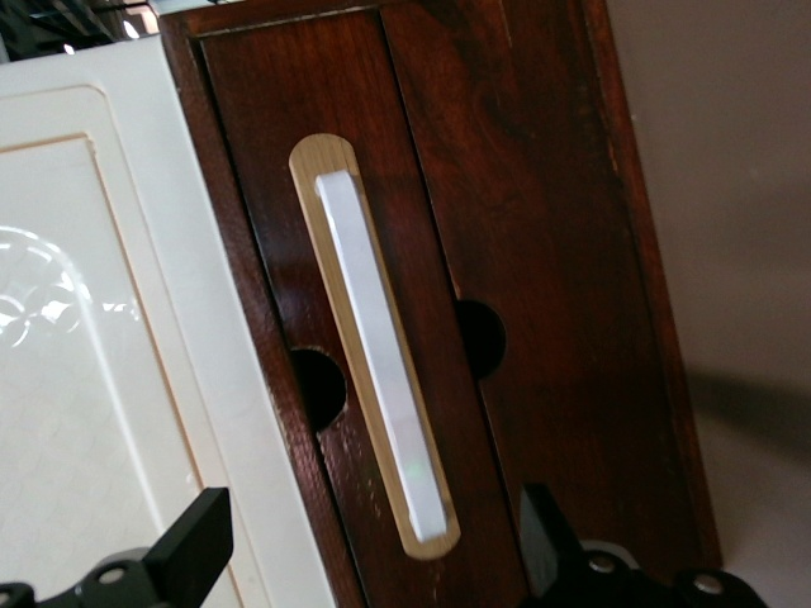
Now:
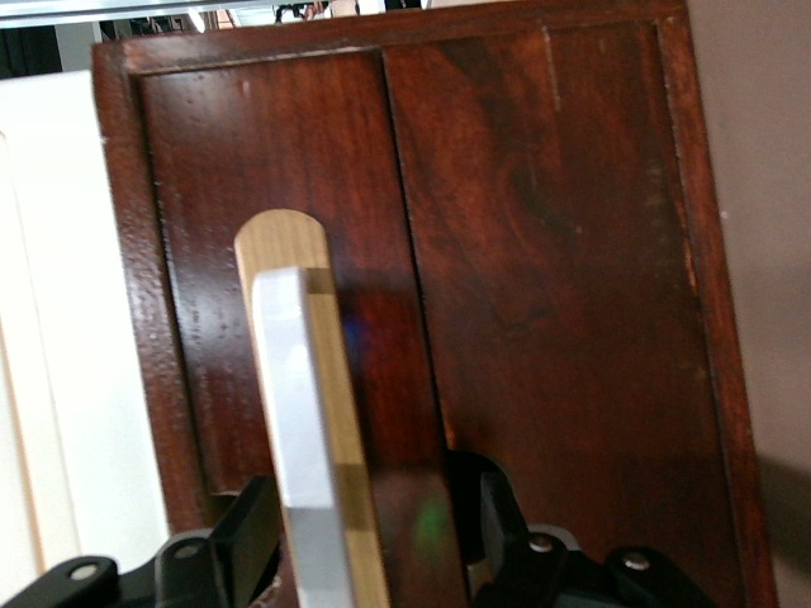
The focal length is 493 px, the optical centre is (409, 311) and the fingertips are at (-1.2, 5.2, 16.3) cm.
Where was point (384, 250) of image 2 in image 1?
[396, 159]
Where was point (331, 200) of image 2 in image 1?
[354, 125]
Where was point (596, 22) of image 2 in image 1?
out of view
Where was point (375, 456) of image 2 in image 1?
[406, 311]
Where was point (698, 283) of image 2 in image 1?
[619, 168]
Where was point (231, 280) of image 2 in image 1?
[288, 191]
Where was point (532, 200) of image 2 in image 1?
[498, 115]
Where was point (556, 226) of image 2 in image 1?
[517, 133]
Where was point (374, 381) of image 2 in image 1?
[399, 257]
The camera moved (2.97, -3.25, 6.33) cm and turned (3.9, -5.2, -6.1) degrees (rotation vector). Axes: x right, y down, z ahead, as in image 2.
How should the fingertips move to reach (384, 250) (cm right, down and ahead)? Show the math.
In image 1: (396, 159)
Lens distortion: small
With the camera's turn undone = (396, 159) rotated by (-3.9, 5.2, 6.1) degrees = (455, 196)
Disparity in x = 455 - 384 = 71 px
Pixels from centre = 455 - 409 = 46 px
Depth = (focal length * move right - pixels from centre * move ahead) / disparity = (493 * 2.97 - 46 * 6.33) / 71 = (1464.21 - 291.18) / 71 = 1173.03 / 71 = 16.5 cm
Right of the camera = (x - centre x) * depth / focal length = (384 - 409) * 16.5 / 493 = -0.8 cm
Down from the camera = (y - centre y) * depth / focal length = (250 - 311) * 16.5 / 493 = -2.0 cm
From the fingertips = (right, down, depth) - fingertips = (-0.8, -2.0, 16.5) - (-1.2, 5.2, 16.3) = (0.4, -7.2, 0.2) cm
Is that point where the fingertips would close? no
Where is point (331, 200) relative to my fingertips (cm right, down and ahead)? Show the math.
In image 1: (354, 125)
Lens distortion: small
With the camera's turn undone = (354, 125) rotated by (-3.9, 5.2, 6.1) degrees = (417, 161)
Disparity in x = 417 - 331 = 86 px
Pixels from centre = 417 - 409 = 8 px
Depth = (focal length * move right - pixels from centre * move ahead) / disparity = (493 * 2.97 - 8 * 6.33) / 86 = (1464.21 - 50.64) / 86 = 1413.57 / 86 = 16.4 cm
Right of the camera = (x - centre x) * depth / focal length = (331 - 409) * 16.4 / 493 = -2.6 cm
Down from the camera = (y - centre y) * depth / focal length = (200 - 311) * 16.4 / 493 = -3.7 cm
From the fingertips = (right, down, depth) - fingertips = (-2.6, -3.7, 16.4) - (-1.2, 5.2, 16.3) = (-1.4, -8.9, 0.1) cm
Is that point where the fingertips would close? no
